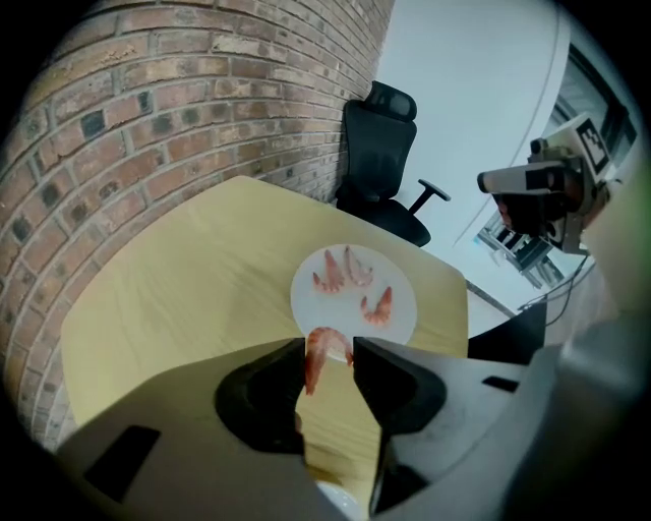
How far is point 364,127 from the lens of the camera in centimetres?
67.8

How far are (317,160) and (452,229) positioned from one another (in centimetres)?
116.3

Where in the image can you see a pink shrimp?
[313,356]

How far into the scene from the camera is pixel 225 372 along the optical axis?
4.7 centimetres

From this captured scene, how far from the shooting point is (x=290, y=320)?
0.159 metres

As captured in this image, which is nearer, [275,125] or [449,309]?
[449,309]

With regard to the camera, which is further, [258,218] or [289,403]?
[258,218]

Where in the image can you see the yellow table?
(182, 296)

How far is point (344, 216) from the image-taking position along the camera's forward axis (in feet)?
0.957

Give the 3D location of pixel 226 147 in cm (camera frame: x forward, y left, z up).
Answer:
(30.1, 26.4, 30.2)

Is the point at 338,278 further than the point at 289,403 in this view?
Yes

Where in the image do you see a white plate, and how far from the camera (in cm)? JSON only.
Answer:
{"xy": [326, 305], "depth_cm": 17.1}

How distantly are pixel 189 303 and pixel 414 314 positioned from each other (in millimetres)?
275

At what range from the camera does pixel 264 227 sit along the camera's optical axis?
9.67 inches

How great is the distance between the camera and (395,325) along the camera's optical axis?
161 millimetres

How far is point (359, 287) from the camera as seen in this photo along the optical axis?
18.9cm

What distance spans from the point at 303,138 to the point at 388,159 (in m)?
0.602

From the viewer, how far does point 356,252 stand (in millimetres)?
217

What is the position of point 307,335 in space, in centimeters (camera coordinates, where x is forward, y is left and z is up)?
(14.1, 1.9, -7.1)

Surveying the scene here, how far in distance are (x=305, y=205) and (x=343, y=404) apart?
31.9 centimetres
